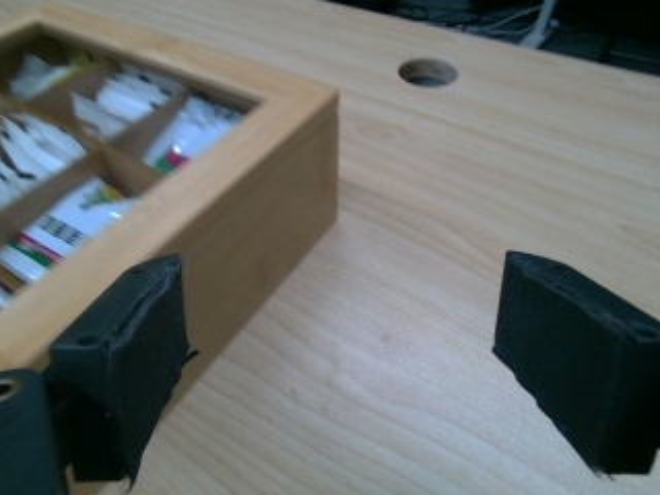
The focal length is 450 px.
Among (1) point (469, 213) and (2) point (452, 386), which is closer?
(2) point (452, 386)

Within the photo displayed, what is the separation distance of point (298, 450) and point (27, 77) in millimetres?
280

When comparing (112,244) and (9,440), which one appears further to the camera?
(112,244)

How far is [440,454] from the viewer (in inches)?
7.42

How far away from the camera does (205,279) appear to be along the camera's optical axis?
0.179m

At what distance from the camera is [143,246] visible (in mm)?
147

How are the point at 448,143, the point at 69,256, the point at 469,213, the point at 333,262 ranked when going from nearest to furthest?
the point at 69,256 → the point at 333,262 → the point at 469,213 → the point at 448,143

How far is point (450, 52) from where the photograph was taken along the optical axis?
0.413m

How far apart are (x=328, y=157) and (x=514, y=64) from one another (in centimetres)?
25.6

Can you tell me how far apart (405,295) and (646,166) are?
20.2 centimetres

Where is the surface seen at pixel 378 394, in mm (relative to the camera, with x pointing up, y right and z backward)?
(-67, 22, -205)

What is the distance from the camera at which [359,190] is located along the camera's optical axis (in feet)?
0.958

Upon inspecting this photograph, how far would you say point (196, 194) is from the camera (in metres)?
0.163

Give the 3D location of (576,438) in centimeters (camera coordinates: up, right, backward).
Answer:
(-3.2, 4.1, -7.7)

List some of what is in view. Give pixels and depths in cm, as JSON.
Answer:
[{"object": "tea box", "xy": [271, 207], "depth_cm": 20.1}]

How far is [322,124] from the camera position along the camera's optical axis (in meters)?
0.211

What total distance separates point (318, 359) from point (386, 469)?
0.184 ft

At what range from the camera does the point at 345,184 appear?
29.6cm
